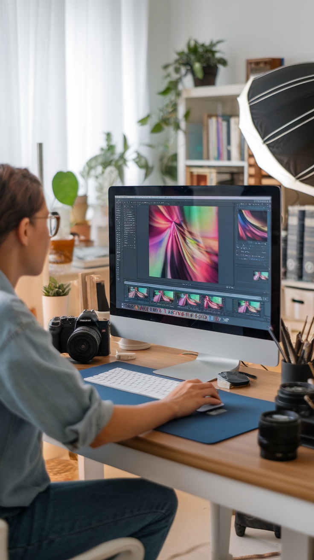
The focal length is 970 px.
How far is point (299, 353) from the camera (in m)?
2.448
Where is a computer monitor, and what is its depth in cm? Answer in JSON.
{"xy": [198, 272], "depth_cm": 263.3}
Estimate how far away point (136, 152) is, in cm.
513.6
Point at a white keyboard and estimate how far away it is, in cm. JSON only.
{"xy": [140, 384], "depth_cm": 254.0}
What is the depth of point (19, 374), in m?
2.030
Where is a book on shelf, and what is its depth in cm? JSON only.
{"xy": [295, 242], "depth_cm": 449.4}
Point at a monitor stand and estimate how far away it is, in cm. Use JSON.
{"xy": [201, 368], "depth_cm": 268.7}
